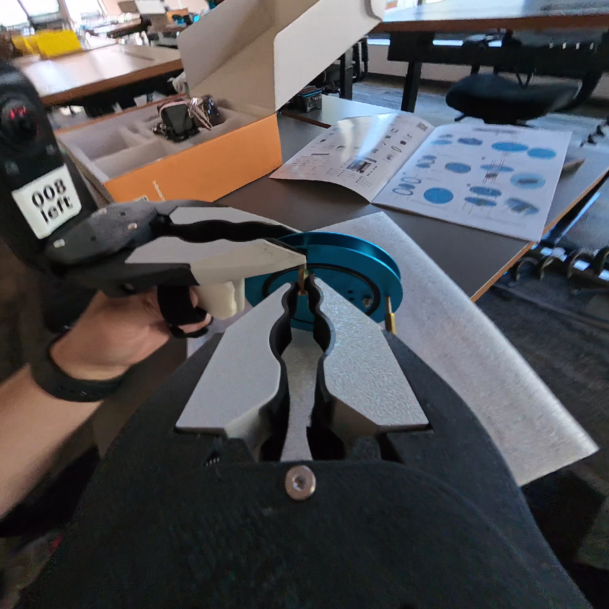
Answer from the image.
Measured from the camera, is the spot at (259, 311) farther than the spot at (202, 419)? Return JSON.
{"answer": true}
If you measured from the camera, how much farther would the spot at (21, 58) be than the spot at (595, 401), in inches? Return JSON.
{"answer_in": 54.1}
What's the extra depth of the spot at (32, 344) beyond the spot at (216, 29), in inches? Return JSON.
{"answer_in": 25.2}
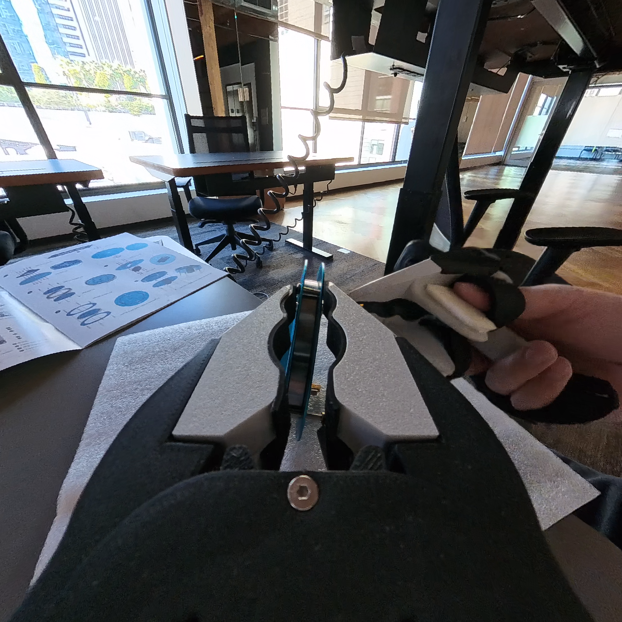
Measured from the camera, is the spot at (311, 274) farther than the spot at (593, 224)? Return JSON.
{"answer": false}
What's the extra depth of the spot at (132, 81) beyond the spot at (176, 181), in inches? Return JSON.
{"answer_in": 31.0}
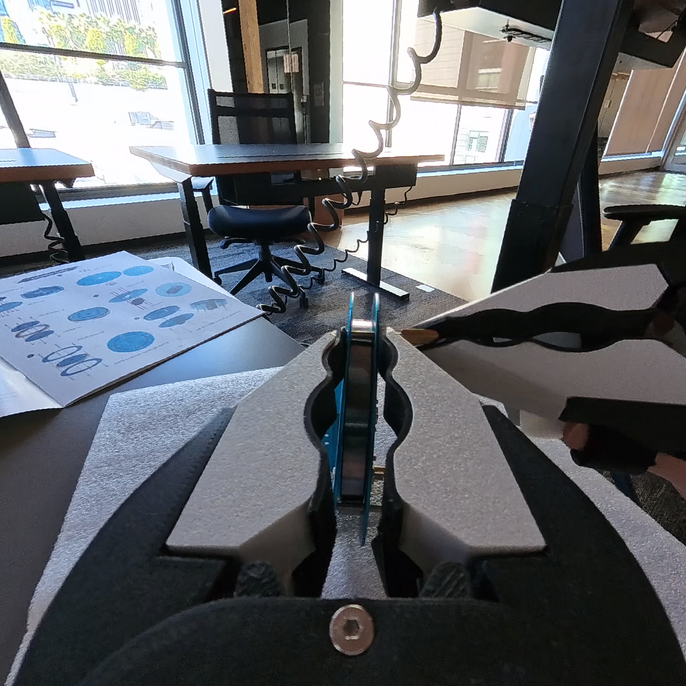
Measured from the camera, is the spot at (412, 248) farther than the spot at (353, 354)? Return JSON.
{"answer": true}
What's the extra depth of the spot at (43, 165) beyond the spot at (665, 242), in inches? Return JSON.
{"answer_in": 35.7}
